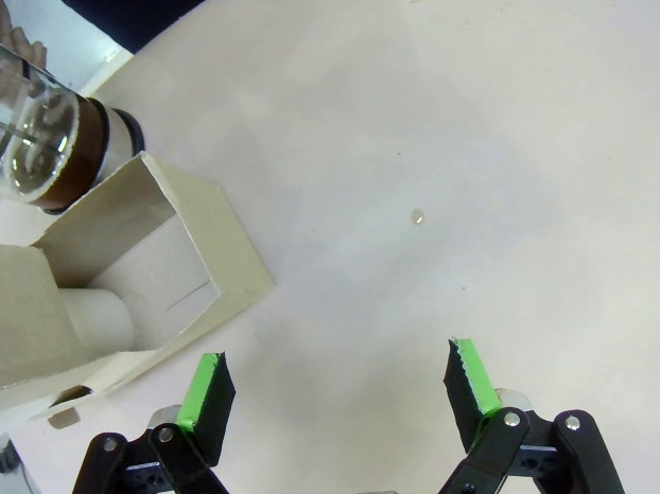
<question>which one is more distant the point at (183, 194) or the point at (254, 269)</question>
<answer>point at (254, 269)</answer>
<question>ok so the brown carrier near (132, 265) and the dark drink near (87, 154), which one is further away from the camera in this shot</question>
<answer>brown carrier</answer>
